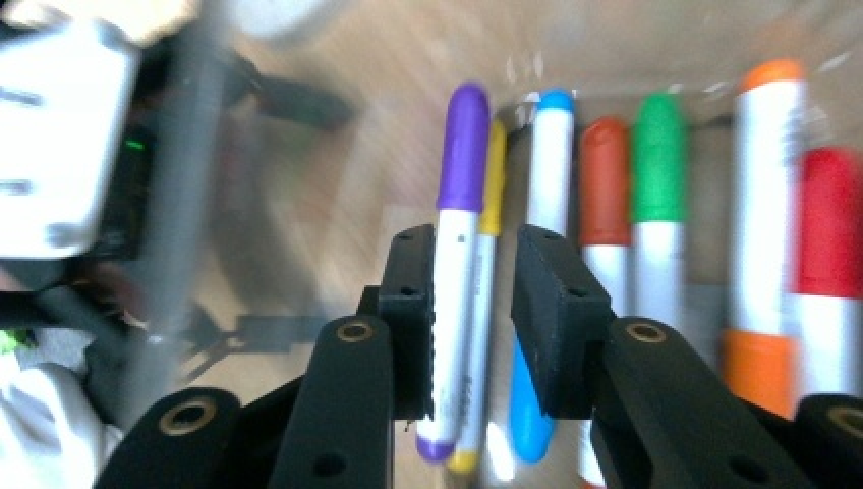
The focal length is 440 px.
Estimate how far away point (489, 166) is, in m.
0.17
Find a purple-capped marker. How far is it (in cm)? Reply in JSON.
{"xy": [469, 117], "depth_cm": 15.8}
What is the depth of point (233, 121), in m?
0.20
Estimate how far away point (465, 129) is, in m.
0.16
